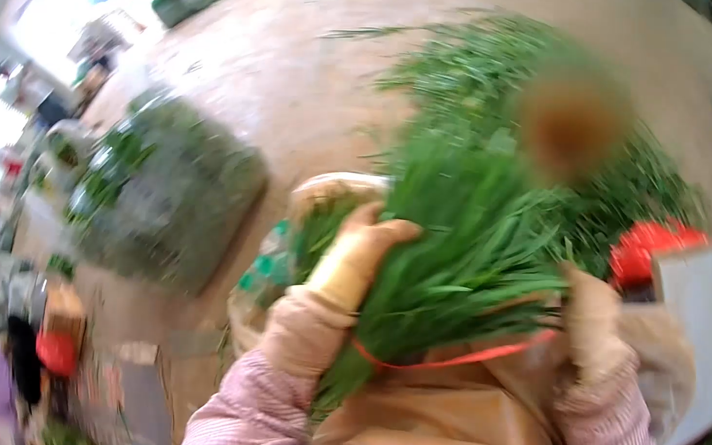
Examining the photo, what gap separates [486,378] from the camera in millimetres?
318

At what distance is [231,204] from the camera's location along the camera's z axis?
0.844 metres

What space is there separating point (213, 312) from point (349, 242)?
31.92 inches

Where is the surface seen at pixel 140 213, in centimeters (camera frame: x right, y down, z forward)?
(-53.6, -3.5, 60.3)

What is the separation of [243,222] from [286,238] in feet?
0.596

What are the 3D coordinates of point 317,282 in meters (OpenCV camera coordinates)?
(-0.038, 0.059, 0.291)

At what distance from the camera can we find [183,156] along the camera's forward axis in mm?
675

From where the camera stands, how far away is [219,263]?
0.904m

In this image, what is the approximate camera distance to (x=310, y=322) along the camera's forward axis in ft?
0.908

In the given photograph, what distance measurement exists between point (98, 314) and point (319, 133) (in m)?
1.485

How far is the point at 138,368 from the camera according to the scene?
906mm

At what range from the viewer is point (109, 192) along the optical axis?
0.544 meters

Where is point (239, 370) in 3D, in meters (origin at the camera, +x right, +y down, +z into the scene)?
(-0.132, 0.166, 0.290)

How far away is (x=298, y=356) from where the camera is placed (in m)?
0.279

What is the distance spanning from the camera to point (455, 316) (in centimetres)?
28.3
